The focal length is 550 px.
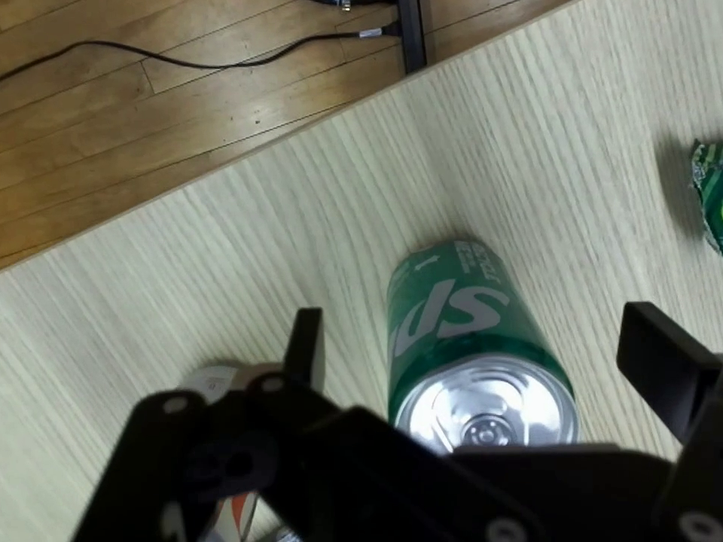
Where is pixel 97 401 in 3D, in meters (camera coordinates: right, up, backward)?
(-0.138, -0.068, -0.290)

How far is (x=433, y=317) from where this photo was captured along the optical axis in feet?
0.581

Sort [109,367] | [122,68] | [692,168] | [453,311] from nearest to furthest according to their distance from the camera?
1. [453,311]
2. [692,168]
3. [109,367]
4. [122,68]

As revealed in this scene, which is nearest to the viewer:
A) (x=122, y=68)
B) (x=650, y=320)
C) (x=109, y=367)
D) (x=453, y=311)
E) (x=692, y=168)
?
(x=650, y=320)

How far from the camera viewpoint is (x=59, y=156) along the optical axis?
3.241 feet

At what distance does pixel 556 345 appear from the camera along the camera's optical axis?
0.865ft

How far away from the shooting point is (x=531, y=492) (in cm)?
8.3

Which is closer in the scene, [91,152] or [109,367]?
[109,367]

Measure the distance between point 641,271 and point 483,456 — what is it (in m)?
0.192

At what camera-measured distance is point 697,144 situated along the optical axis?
0.220m

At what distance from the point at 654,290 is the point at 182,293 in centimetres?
22.1

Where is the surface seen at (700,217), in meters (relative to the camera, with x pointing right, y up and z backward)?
(0.148, 0.023, -0.238)

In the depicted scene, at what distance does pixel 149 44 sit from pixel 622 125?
2.897 ft

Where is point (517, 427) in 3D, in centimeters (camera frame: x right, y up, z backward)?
(4.5, -4.5, -15.8)

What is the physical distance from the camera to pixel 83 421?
0.295 metres

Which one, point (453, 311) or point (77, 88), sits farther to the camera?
point (77, 88)

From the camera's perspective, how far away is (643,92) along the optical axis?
221mm

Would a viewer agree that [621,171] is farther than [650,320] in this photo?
Yes

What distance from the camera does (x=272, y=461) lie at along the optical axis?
108 mm

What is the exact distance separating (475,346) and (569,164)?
0.386 feet

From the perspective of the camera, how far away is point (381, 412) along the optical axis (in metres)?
0.283

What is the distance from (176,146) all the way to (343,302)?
80.8cm

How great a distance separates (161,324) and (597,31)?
0.233 meters
